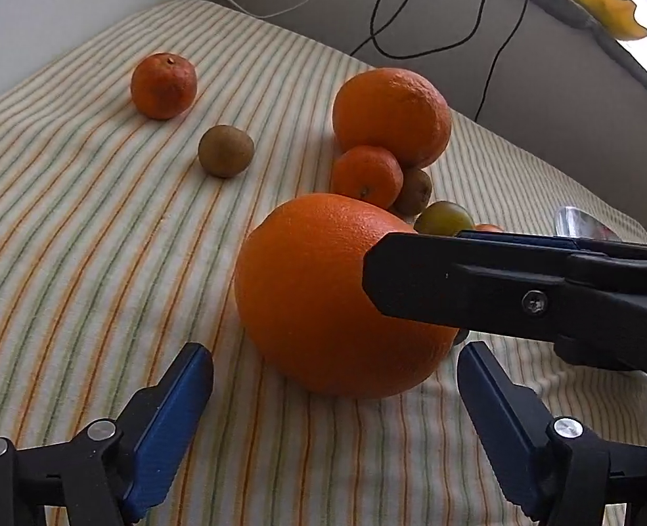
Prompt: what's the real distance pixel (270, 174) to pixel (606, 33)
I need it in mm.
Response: My estimate is 533 mm.

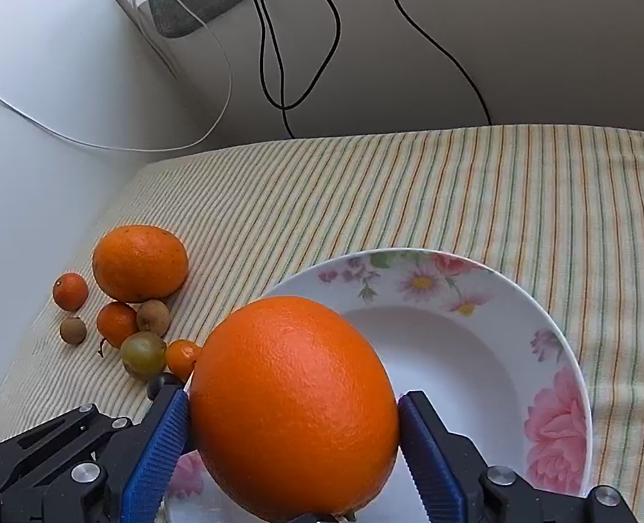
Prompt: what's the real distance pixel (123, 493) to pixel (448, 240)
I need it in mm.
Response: My estimate is 198 mm.

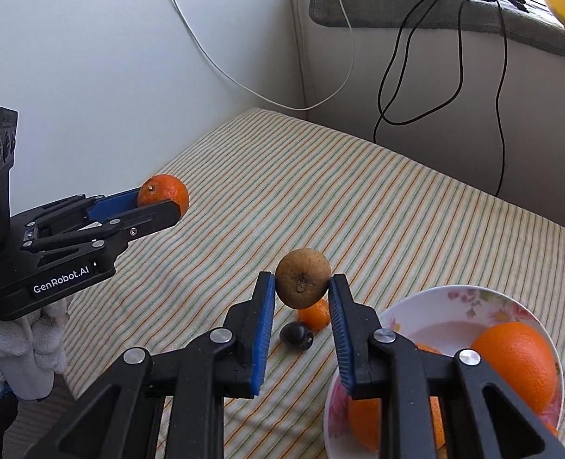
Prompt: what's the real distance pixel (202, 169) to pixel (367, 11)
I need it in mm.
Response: My estimate is 339 mm.

